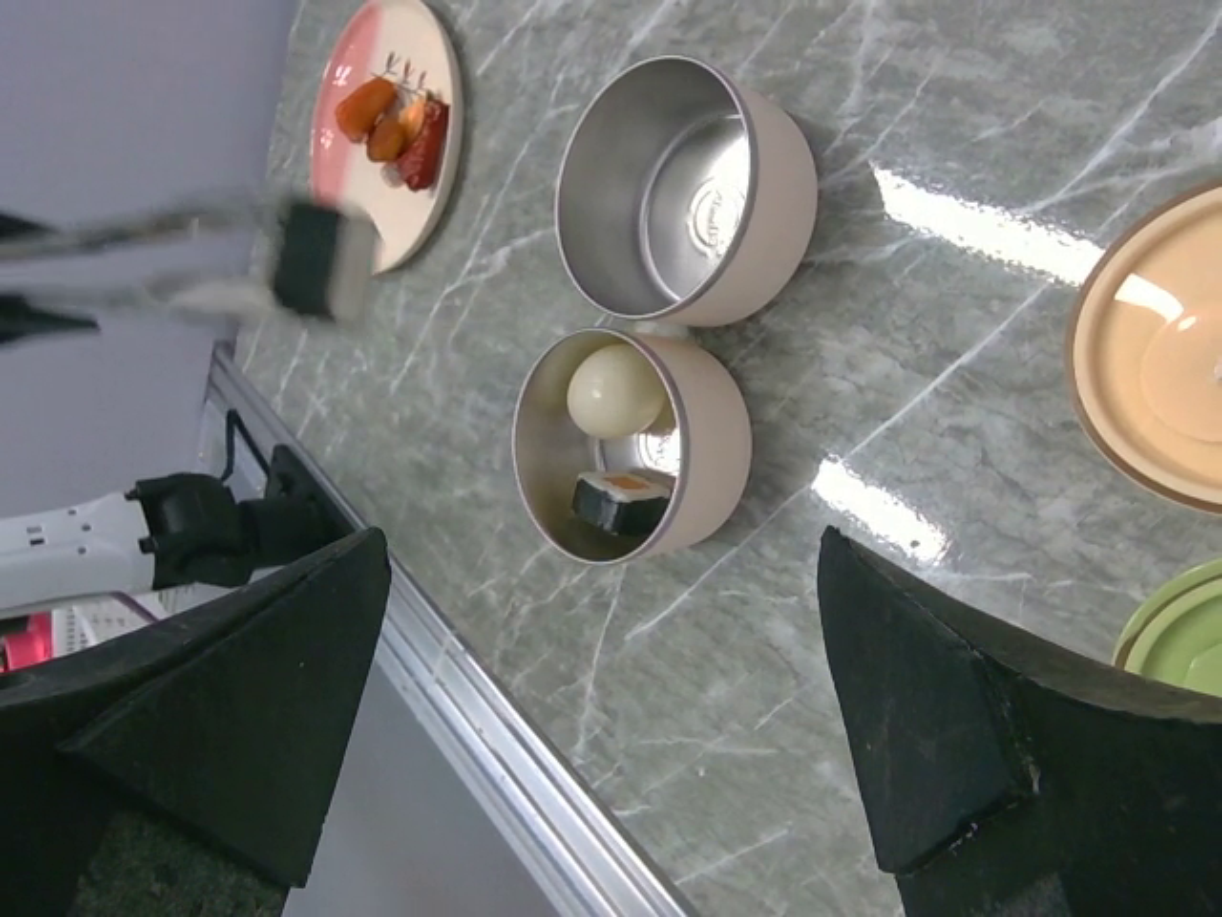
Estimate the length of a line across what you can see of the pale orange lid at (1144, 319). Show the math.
True span ≈ 9.1 cm
Opposite edges: (1144, 218), (1144, 484)
Apparent span = 484 − 218 = 266 px
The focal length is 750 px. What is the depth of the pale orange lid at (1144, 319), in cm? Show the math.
Distance = focal length × true span ÷ apparent span = 750 × 9.1 ÷ 266 = 25.7 cm
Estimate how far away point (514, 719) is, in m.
0.516
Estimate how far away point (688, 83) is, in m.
0.350
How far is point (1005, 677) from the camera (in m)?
0.077
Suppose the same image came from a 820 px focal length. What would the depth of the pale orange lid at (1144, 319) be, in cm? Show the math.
Distance = focal length × true span ÷ apparent span = 820 × 9.1 ÷ 266 = 28.1 cm
